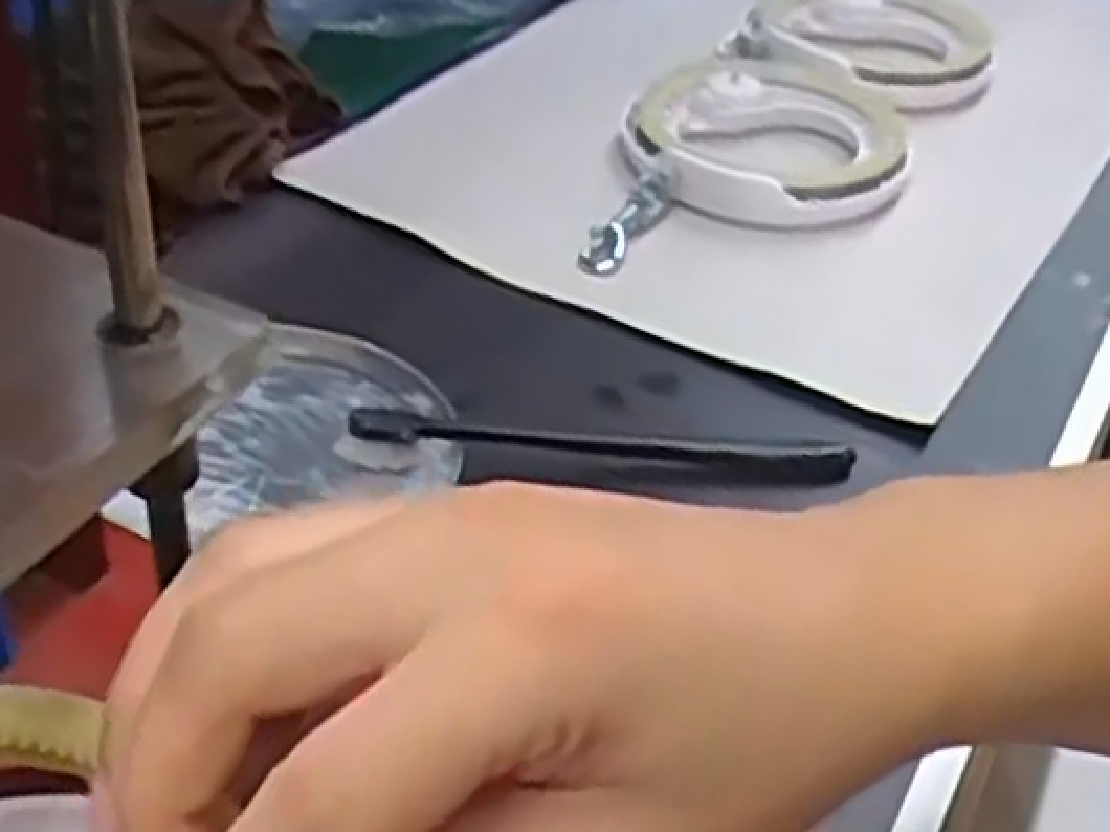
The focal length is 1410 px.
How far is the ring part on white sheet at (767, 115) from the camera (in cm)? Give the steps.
Opposite edges: (620, 129), (910, 162)
Real span: about 13.8 cm
Span in the image = sqrt((910 - 620)^2 + (162 - 129)^2) = 292 px
Distance from the camera = focal length * real span / span in the image = 1410 * 13.8 / 292 = 66.6 cm
